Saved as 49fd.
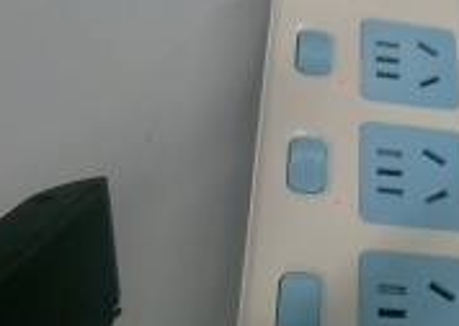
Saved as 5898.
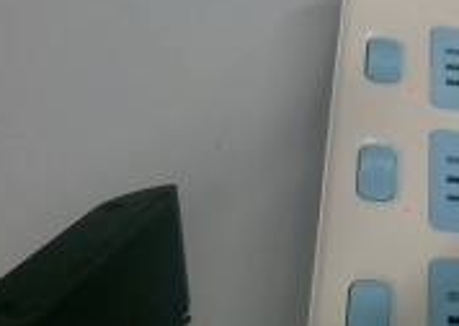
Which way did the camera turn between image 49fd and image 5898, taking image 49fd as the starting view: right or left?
left
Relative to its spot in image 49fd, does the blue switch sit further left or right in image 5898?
right
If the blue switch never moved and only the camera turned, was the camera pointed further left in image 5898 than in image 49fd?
yes
